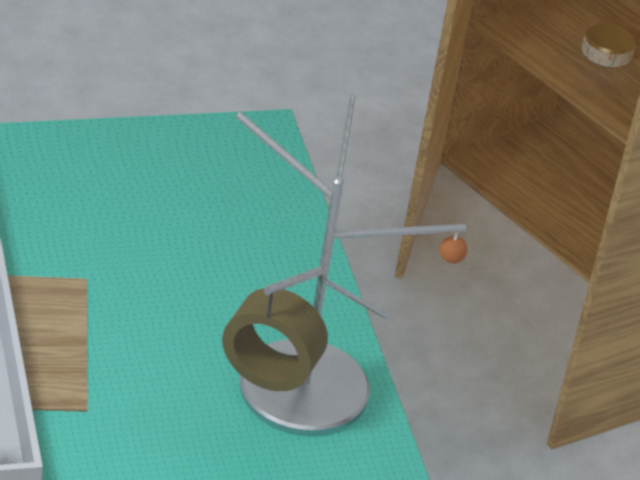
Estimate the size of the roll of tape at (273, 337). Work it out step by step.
Actual size ~ 10.1 cm
Edges: (236, 311), (314, 367)
Apparent size = sqrt((314 - 236)**2 + (367 - 311)**2) = 96 px
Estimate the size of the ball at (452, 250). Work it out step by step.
Actual size ~ 2.9 cm
Edges: (442, 257), (464, 242)
Apparent size = sqrt((464 - 442)**2 + (257 - 242)**2) = 27 px
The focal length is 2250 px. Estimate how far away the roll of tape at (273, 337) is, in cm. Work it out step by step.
Distance from the camera = focal length * actual size / apparent size = 2250 * 10.1 / 96 = 236.7 cm
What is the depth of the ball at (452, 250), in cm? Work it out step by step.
Distance from the camera = focal length * actual size / apparent size = 2250 * 2.9 / 27 = 241.7 cm
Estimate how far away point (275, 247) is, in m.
2.691
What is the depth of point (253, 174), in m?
2.793
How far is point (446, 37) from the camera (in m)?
3.366
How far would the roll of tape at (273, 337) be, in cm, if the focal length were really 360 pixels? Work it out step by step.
Distance from the camera = focal length * actual size / apparent size = 360 * 10.1 / 96 = 37.9 cm
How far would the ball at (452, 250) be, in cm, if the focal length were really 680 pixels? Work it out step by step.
Distance from the camera = focal length * actual size / apparent size = 680 * 2.9 / 27 = 73.0 cm
